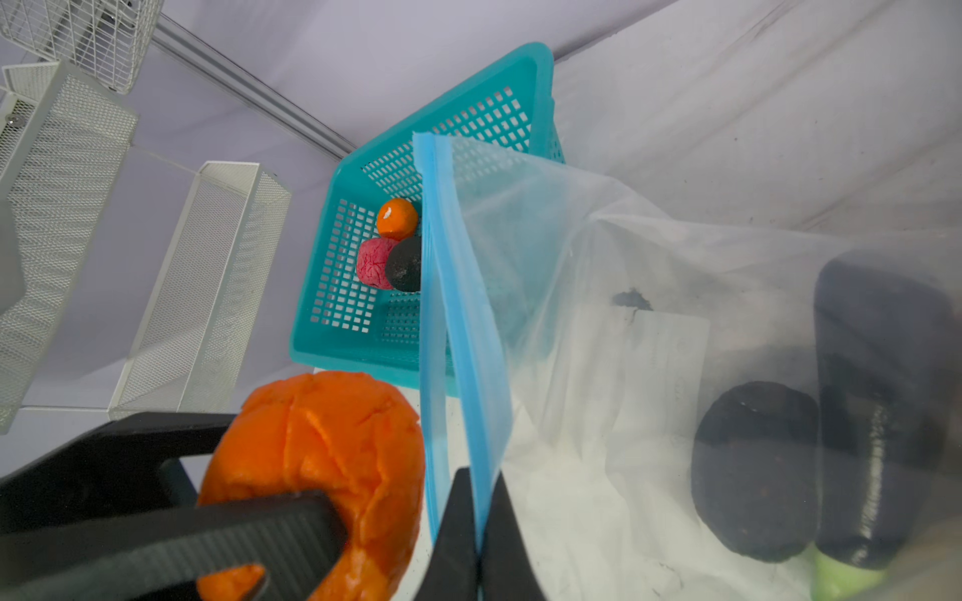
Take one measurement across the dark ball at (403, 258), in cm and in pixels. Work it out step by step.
Actual size: about 6.0 cm
Opposite edges: (403, 240), (403, 291)
Size in pixels = 291 - 240 = 51 px
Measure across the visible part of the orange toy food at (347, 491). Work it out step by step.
Actual size: about 5.2 cm
Opposite edges: (221, 439), (419, 521)
Size in pixels = sqrt((419 - 221)^2 + (521 - 439)^2) = 214 px
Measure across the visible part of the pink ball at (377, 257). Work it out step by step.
Actual size: about 6.3 cm
Opposite edges: (373, 287), (380, 237)
Size in pixels = sqrt((380 - 373)^2 + (287 - 237)^2) = 50 px
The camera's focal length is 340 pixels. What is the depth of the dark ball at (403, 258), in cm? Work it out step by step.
Distance = focal length * actual size / size in pixels = 340 * 6.0 / 51 = 40.0 cm
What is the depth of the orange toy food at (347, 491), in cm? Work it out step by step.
Distance = focal length * actual size / size in pixels = 340 * 5.2 / 214 = 8.3 cm
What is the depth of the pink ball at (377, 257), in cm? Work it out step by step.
Distance = focal length * actual size / size in pixels = 340 * 6.3 / 50 = 42.8 cm
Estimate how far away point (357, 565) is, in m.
0.073
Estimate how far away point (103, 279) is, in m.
0.431
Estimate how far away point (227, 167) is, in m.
0.455
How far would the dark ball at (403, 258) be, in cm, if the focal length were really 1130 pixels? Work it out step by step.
Distance = focal length * actual size / size in pixels = 1130 * 6.0 / 51 = 132.9 cm
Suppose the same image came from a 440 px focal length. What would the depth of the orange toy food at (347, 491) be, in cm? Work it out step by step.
Distance = focal length * actual size / size in pixels = 440 * 5.2 / 214 = 10.7 cm
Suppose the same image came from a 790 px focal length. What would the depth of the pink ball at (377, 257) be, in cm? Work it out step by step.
Distance = focal length * actual size / size in pixels = 790 * 6.3 / 50 = 99.5 cm
